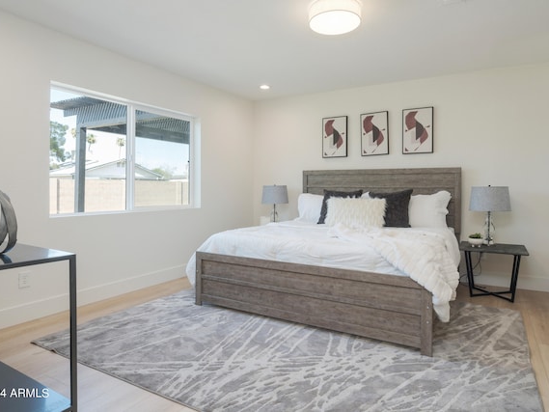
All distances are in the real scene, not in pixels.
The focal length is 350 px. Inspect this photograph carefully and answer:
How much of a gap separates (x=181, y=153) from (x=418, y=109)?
2.89 m

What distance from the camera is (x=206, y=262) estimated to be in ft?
10.3

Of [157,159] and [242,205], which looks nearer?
[157,159]

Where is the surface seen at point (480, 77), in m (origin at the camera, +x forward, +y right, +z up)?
(3.78, 2.26, 1.41)

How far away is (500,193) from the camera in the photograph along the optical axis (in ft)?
10.9

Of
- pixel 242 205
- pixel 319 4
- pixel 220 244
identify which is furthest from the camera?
pixel 242 205

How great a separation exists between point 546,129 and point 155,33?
3875 mm

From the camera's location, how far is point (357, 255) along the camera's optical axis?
244 cm

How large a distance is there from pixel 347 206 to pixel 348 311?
4.62ft

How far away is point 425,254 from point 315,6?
5.92 feet

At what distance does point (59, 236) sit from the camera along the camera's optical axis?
3.10 meters

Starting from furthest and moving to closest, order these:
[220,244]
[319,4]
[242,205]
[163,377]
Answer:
1. [242,205]
2. [220,244]
3. [319,4]
4. [163,377]

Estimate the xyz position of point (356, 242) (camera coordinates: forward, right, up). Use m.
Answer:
(2.58, 0.61, -0.27)

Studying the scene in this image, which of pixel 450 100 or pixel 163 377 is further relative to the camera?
pixel 450 100

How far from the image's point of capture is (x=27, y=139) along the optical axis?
289cm

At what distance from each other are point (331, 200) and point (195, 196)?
5.78 feet

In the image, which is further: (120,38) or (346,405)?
(120,38)

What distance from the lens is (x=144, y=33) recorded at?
304 centimetres

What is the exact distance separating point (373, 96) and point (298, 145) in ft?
3.92

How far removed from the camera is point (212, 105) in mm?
4610

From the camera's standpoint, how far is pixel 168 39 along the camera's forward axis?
3.14m

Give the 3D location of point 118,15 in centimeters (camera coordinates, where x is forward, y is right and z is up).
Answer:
(275, -119, 146)

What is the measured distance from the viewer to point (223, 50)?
11.1 ft
